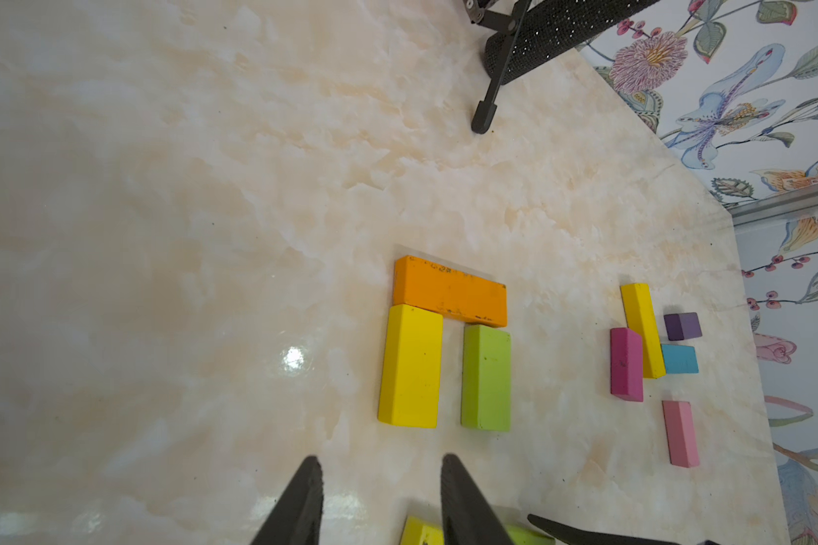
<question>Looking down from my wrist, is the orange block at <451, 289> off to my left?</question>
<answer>nope</answer>
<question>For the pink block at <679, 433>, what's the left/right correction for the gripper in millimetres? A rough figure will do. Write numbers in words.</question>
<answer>right by three hundred five millimetres</answer>
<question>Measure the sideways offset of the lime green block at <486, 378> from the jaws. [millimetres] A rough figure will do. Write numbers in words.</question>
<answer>right by sixty-four millimetres</answer>
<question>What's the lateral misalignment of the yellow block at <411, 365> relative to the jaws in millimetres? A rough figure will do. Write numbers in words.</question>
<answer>right by fifteen millimetres</answer>
